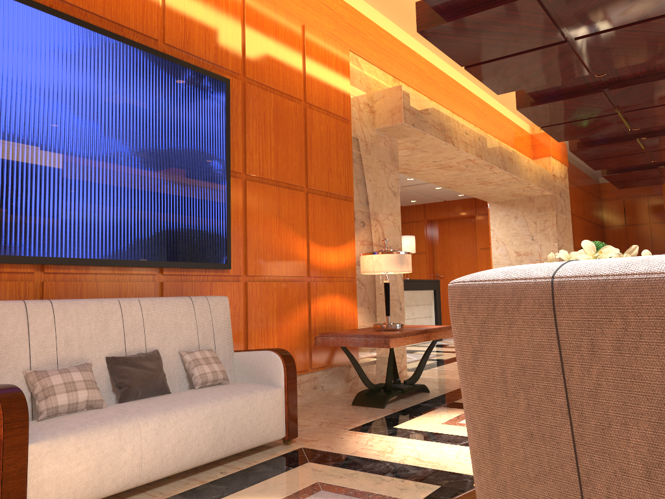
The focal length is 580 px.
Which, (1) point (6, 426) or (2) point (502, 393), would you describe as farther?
(1) point (6, 426)

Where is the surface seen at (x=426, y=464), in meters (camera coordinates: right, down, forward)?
(0.51, 1.29, 3.11)

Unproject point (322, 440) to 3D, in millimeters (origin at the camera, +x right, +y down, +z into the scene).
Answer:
(-64, 1369, 3677)

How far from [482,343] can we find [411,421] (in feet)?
11.6

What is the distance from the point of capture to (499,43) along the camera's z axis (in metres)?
5.53

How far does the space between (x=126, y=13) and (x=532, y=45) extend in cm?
379

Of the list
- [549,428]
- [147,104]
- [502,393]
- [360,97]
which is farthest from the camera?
[360,97]

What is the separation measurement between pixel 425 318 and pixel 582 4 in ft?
22.0

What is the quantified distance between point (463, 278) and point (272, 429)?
2.84 meters

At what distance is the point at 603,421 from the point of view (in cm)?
72

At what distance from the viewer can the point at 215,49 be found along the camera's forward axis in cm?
439

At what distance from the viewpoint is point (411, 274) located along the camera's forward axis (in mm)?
14278

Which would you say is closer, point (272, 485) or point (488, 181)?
point (272, 485)

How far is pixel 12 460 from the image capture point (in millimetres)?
2231

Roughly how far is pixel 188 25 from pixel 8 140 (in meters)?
1.67

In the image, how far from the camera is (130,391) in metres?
3.00

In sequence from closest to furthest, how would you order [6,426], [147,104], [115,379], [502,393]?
[502,393]
[6,426]
[115,379]
[147,104]

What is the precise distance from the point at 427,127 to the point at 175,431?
4.77 m

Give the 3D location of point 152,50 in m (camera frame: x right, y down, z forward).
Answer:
(-1.20, -1.17, 3.82)

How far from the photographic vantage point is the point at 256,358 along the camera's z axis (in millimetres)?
3717

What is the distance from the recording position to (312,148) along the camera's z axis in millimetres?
5307

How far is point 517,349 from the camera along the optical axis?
813 mm

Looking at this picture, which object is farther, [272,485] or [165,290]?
[165,290]
